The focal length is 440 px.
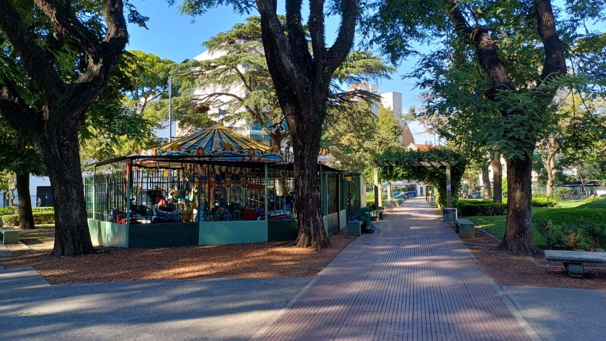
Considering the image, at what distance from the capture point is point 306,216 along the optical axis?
11.7m

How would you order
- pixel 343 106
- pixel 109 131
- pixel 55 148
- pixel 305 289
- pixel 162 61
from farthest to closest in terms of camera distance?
pixel 162 61 > pixel 343 106 > pixel 109 131 > pixel 55 148 > pixel 305 289

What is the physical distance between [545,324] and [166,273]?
683 centimetres

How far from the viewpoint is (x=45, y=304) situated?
261 inches

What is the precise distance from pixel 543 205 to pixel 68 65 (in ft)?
94.5

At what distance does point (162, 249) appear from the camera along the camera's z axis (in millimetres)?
12438

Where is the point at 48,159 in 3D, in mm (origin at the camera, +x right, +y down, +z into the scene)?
(-6425, -287, 10984)

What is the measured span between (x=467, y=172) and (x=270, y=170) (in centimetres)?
4088

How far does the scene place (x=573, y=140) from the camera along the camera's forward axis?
36.7 ft

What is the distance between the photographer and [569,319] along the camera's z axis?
5.56 meters

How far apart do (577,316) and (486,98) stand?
6.87m

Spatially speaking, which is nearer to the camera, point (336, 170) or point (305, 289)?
point (305, 289)

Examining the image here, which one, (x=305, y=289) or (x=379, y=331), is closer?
(x=379, y=331)

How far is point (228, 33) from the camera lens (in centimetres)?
2100

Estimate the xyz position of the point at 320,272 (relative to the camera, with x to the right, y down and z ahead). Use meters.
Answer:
(0.35, 2.05, 8.72)

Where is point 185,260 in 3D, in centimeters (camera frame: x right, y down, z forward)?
(-284, 217, 1048)

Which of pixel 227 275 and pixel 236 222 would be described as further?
pixel 236 222

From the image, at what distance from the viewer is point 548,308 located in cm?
605

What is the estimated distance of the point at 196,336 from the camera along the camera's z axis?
5.15m

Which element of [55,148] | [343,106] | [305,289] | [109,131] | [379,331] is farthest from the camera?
[343,106]

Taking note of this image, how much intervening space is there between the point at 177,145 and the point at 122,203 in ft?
8.53

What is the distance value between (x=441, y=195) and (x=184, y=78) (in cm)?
1655

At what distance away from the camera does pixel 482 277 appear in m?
8.16
